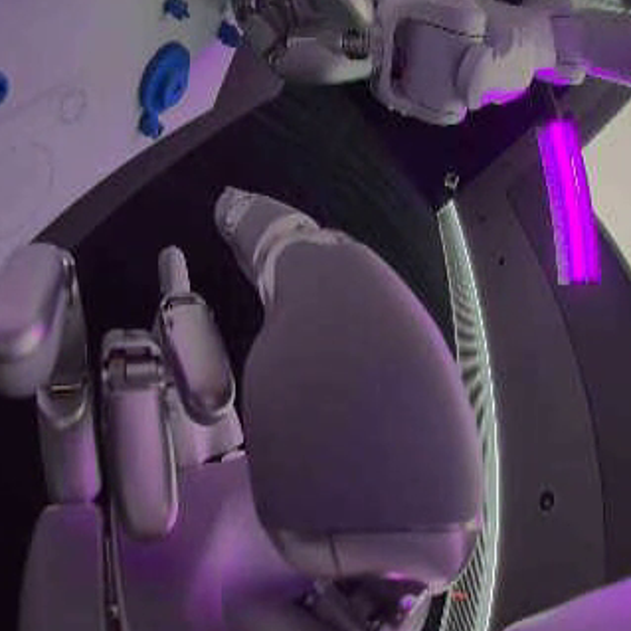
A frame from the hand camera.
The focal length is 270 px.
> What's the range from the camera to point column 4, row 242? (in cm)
10 cm
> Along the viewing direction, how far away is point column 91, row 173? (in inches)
7 in
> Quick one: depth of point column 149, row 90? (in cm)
16 cm
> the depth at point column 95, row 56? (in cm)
10 cm
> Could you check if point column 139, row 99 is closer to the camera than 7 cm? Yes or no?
no
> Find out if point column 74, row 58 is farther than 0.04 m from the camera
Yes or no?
yes
